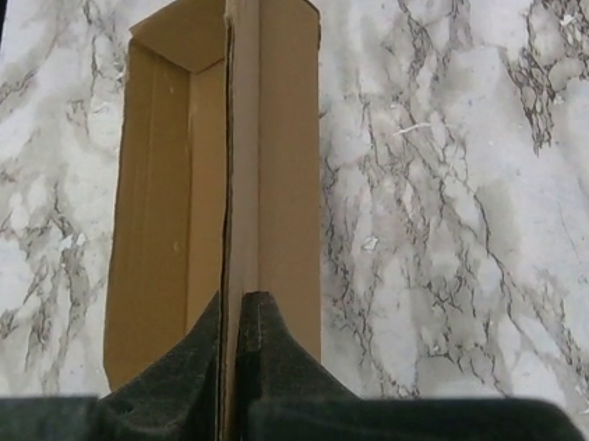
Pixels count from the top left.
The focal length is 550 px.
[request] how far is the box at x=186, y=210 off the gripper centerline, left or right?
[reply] 0.036m left
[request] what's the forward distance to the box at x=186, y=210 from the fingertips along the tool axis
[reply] 0.120m
